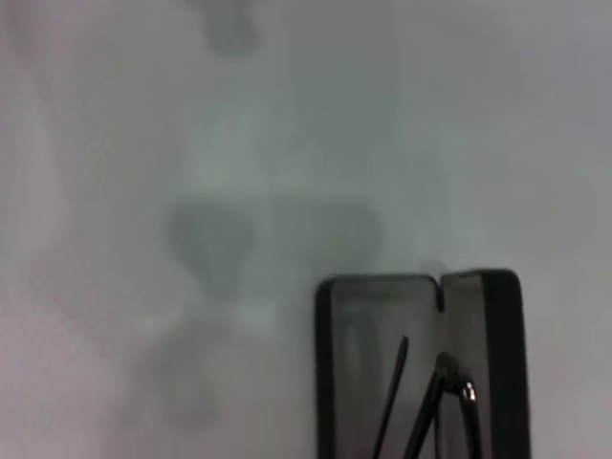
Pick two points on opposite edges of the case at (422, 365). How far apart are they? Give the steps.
Real size ~ 9.2 cm
Endpoints: (315, 369), (524, 363)
Size in pixels = sqrt((524 - 315)**2 + (369 - 363)**2) = 209 px
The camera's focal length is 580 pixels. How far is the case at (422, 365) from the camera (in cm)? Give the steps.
Distance = focal length * real size / size in pixels = 580 * 9.2 / 209 = 25.5 cm
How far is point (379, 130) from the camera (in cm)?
30.4
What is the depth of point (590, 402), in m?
0.35
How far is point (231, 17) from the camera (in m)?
0.27
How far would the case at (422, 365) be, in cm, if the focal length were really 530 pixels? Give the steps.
Distance = focal length * real size / size in pixels = 530 * 9.2 / 209 = 23.3 cm
